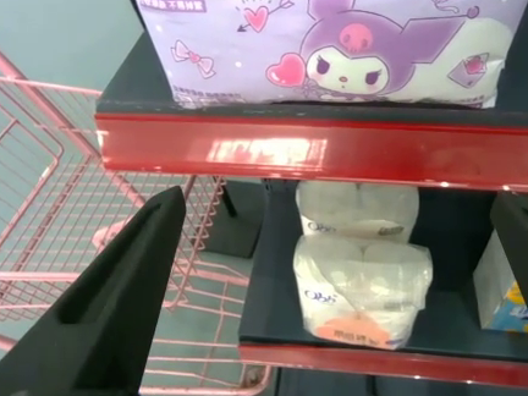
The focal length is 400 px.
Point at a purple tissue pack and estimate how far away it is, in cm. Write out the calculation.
Position in the image: (253, 48)
Edges: (157, 51), (507, 51)
Size in the image = 507 - 157 = 350 px
Physical size ≈ 18.6 cm
Distance from the camera = focal length × physical size / size in the image = 400 × 18.6 / 350 = 21.3 cm
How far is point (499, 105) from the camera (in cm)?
24.0
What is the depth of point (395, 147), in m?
0.24
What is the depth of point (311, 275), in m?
0.47
